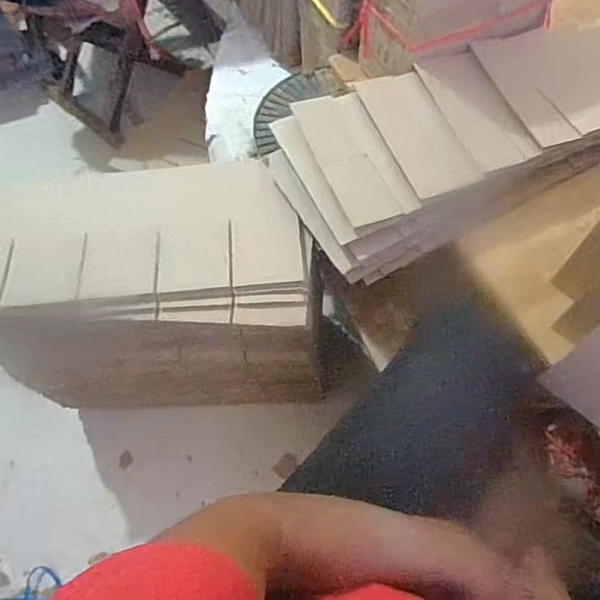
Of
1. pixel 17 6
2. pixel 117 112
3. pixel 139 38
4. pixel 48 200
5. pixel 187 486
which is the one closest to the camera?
pixel 48 200

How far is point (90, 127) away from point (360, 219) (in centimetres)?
97.2

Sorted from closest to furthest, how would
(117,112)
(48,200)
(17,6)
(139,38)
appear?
(48,200), (17,6), (139,38), (117,112)

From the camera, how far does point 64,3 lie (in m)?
1.062

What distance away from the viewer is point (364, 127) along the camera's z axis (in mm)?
683

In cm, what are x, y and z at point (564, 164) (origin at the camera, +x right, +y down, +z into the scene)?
(40.2, -20.5, 73.6)

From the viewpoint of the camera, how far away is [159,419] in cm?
96.8

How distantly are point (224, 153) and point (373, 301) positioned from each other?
425mm

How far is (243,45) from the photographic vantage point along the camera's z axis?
109.3 centimetres

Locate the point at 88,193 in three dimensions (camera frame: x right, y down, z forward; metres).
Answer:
(-0.286, -0.144, 0.718)

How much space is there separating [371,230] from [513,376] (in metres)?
0.256

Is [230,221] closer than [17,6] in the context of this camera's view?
Yes

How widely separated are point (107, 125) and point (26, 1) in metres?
0.320

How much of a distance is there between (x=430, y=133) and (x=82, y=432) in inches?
33.34

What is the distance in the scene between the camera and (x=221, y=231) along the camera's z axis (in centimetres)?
70.9

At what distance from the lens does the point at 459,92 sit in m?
0.714

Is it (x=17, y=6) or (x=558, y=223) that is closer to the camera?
(x=558, y=223)

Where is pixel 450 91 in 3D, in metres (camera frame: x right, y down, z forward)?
(0.217, -0.297, 0.714)

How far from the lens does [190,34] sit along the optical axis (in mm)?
1564

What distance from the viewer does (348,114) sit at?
0.689 meters

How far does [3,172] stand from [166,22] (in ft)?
2.043

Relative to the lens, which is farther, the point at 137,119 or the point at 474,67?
the point at 137,119

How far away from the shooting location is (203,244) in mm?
705
